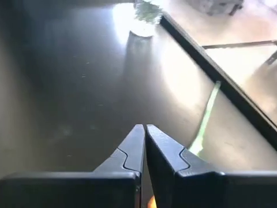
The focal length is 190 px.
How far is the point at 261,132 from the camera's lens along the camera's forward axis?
0.364 metres

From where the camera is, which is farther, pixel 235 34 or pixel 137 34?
pixel 235 34

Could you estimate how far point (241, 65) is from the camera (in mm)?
2229

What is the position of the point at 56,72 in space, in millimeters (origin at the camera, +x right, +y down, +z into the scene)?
(-136, -53, 303)

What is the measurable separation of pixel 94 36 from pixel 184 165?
386 mm

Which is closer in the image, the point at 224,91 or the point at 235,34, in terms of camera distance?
the point at 224,91

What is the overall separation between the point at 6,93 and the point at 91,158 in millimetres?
153

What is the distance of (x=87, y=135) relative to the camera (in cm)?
25.4

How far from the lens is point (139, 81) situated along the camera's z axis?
0.348m

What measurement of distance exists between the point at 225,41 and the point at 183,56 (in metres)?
2.379

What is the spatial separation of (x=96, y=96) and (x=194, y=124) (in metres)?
0.171

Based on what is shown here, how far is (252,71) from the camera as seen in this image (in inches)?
87.34

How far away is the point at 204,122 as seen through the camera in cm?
33.5

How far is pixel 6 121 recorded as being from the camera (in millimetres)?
230

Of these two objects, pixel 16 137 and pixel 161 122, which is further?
pixel 161 122

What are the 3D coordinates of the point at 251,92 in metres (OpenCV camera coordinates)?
(1.165, -0.123, 1.961)

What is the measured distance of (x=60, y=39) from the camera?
0.355 m
